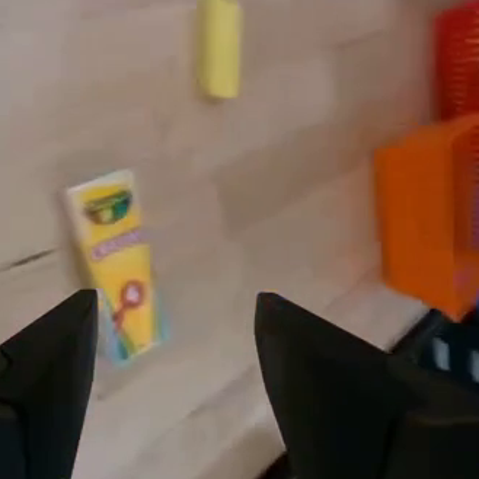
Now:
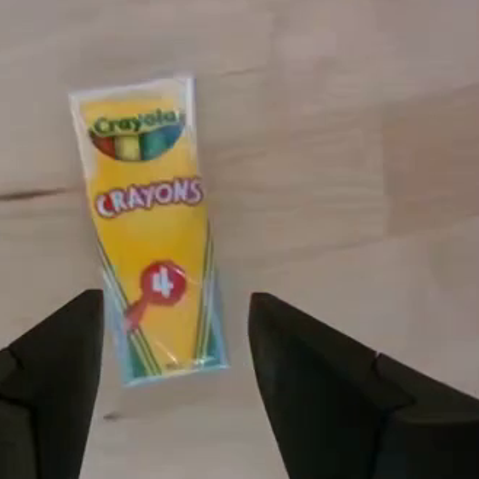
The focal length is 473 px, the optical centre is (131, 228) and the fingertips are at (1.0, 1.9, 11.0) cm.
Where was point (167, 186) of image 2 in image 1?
[128, 235]
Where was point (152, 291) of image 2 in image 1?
[127, 301]
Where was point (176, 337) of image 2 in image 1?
[142, 327]
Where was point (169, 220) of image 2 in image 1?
[132, 255]
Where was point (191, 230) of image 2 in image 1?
[144, 258]
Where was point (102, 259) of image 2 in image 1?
[97, 288]
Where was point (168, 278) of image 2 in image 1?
[135, 291]
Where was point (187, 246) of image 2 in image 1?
[142, 269]
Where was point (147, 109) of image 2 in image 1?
[114, 190]
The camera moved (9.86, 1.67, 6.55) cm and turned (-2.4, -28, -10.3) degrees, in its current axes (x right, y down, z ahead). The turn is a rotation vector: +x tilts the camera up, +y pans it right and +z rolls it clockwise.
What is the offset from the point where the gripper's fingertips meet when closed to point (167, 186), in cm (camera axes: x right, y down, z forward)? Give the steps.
In image 1: (128, 235)
Lens distortion: small
Corrected for the turn = (128, 235) rotated by (2.4, 28, 10.3) degrees = (378, 237)
Shift in x = 378 - 167 = 211 px
Pixels from centre = 378 - 131 = 247 px
Depth = (focal length * move right - pixels from centre * move ahead) / shift = (473 * 9.86 - 247 * 6.55) / 211 = (4663.78 - 1617.85) / 211 = 3045.93 / 211 = 14.4 cm
Right of the camera = (x - centre x) * depth / focal length = (167 - 131) * 14.4 / 473 = 1.1 cm
Down from the camera = (y - centre y) * depth / focal length = (186 - 228) * 14.4 / 473 = -1.3 cm
From the fingertips = (right, down, depth) - fingertips = (1.1, -1.3, 14.4) - (1.0, 1.9, 11.0) = (0.1, -3.2, 3.4) cm
Is that point where the fingertips would close? no
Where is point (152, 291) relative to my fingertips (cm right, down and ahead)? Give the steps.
In image 1: (127, 301)
Lens distortion: small
Corrected for the turn = (127, 301) rotated by (2.4, 28, 10.3) degrees = (361, 309)
Shift in x = 361 - 152 = 209 px
Pixels from centre = 361 - 131 = 230 px
Depth = (focal length * move right - pixels from centre * move ahead) / shift = (473 * 9.86 - 230 * 6.55) / 209 = (4663.78 - 1506.5) / 209 = 3157.28 / 209 = 15.1 cm
Right of the camera = (x - centre x) * depth / focal length = (152 - 131) * 15.1 / 473 = 0.7 cm
Down from the camera = (y - centre y) * depth / focal length = (291 - 228) * 15.1 / 473 = 2.0 cm
From the fingertips = (right, down, depth) - fingertips = (0.7, 2.0, 15.1) - (1.0, 1.9, 11.0) = (-0.3, 0.1, 4.1) cm
Is that point where the fingertips would close? no
